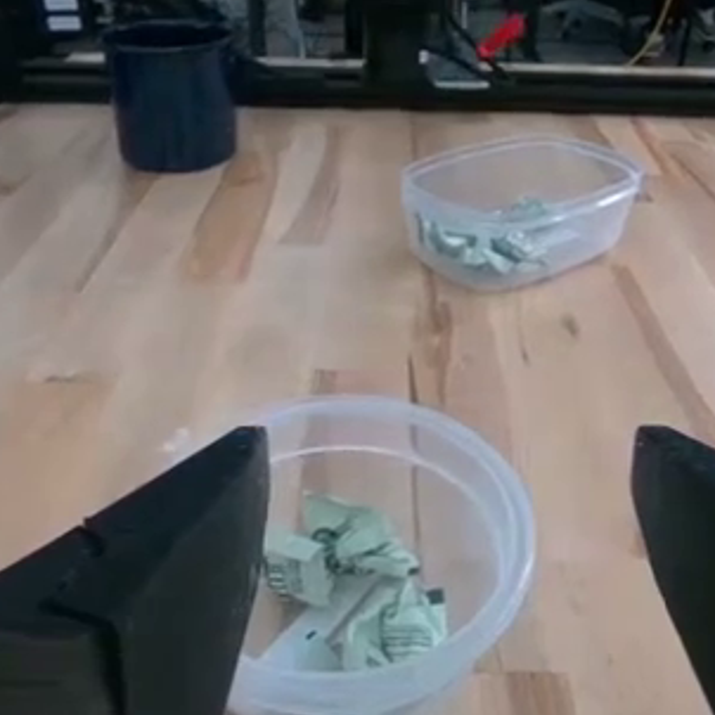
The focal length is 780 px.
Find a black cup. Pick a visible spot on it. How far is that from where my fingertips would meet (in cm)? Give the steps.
Where the fingertips would meet: pixel (467, 468), depth ≈ 10.9 cm
Black cup: pixel (166, 55), depth ≈ 51.4 cm
Ahead = object depth − fingertip depth = 51.4 − 10.9 = 40.5 cm
Right of the fingertips ≈ -16.1 cm
Down from the fingertips ≈ -20.6 cm
Straight-line distance = √(ahead² + right² + down²) = √(40.5² + (-16.1)² + (-20.6)²) = 48.2 cm
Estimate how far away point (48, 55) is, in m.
0.724
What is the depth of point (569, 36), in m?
4.209
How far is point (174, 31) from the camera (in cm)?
57.5
